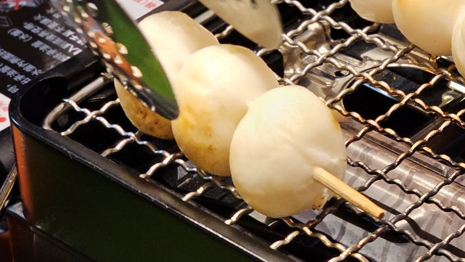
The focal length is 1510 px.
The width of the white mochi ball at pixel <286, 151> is 3.8 cm.
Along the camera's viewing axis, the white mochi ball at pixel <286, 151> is 43.6 cm out.
